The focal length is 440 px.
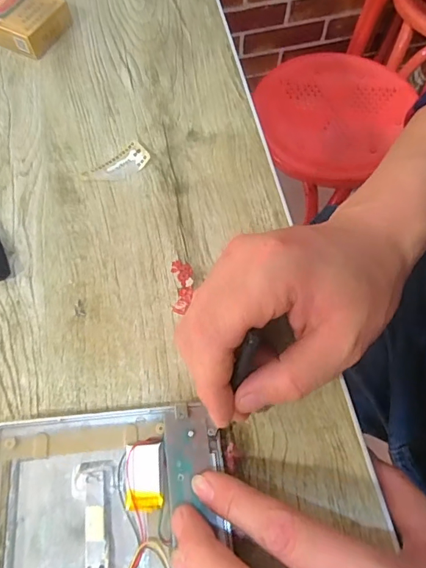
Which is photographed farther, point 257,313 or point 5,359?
point 5,359

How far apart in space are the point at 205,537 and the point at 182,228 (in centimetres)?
18.4

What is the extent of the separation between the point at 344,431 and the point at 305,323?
0.252 feet

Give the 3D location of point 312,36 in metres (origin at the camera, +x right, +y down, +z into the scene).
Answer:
(0.258, -0.648, 1.125)

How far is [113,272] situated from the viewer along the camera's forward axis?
0.972 ft

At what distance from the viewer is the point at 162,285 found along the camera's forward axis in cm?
29.2

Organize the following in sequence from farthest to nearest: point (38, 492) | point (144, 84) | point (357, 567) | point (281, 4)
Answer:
point (281, 4) → point (144, 84) → point (38, 492) → point (357, 567)

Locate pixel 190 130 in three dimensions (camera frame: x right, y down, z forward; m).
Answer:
(-0.018, -0.121, 0.340)

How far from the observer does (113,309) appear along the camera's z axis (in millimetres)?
287

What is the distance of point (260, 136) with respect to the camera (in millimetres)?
337

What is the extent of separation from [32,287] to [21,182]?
0.088 m

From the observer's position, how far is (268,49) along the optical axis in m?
1.120

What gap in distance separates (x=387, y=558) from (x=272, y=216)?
0.663 feet

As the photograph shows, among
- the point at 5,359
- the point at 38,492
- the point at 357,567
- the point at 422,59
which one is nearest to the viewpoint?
the point at 357,567

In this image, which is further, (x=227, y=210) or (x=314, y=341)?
(x=227, y=210)

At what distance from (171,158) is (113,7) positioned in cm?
18.6

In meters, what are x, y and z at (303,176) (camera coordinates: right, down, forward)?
(0.143, -0.175, 0.704)

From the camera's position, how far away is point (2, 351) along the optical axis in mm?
277

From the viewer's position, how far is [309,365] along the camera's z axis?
8.38 inches

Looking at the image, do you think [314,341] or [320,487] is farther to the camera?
[320,487]

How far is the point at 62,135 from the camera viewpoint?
0.340 metres

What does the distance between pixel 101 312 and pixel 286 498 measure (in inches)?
6.01

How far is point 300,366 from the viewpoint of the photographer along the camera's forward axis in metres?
0.212
